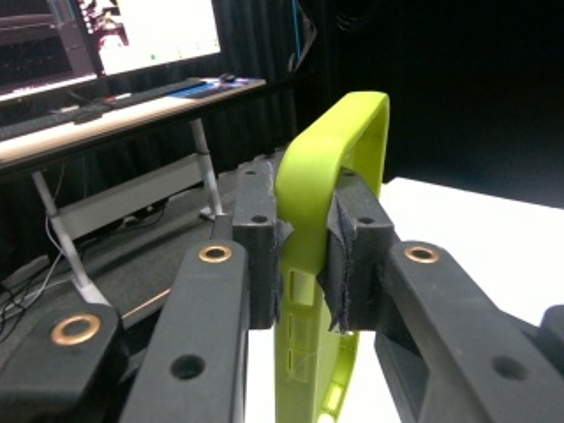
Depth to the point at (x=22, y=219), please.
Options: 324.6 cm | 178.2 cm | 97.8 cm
178.2 cm

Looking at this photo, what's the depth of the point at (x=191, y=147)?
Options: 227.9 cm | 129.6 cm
227.9 cm

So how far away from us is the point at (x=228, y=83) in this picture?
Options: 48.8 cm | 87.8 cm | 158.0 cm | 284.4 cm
158.0 cm

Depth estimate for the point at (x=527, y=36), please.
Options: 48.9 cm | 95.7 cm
95.7 cm

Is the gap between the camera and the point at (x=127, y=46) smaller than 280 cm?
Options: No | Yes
Yes

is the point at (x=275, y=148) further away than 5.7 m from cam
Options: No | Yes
No

